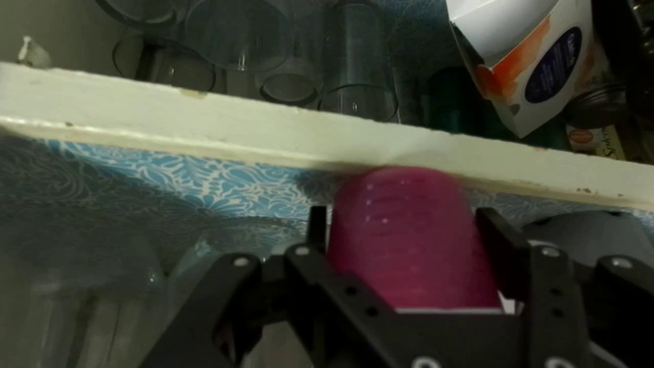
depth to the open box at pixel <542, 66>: 0.297 m
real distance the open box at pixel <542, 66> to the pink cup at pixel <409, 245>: 0.244 m
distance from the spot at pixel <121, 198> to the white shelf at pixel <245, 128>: 0.082 m
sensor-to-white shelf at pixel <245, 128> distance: 0.137 m
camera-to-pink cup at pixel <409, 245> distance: 0.134 m
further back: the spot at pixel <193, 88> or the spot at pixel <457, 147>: the spot at pixel <193, 88>
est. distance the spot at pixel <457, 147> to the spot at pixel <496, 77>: 0.154 m
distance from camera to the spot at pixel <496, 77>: 0.284 m
